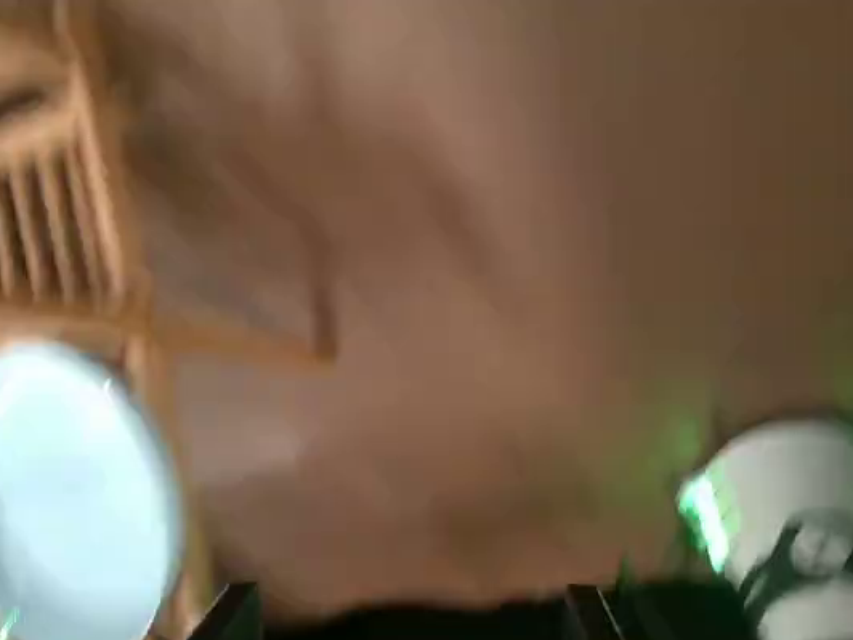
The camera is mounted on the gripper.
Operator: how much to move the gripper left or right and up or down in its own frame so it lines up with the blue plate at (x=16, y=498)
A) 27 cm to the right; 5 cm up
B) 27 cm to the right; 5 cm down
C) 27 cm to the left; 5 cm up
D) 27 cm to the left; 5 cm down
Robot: D
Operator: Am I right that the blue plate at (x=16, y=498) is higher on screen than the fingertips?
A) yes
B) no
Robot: A
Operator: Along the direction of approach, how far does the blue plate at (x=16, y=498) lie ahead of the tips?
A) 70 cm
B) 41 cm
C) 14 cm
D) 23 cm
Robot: D
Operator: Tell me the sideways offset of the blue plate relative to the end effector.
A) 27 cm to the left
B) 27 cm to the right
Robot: A
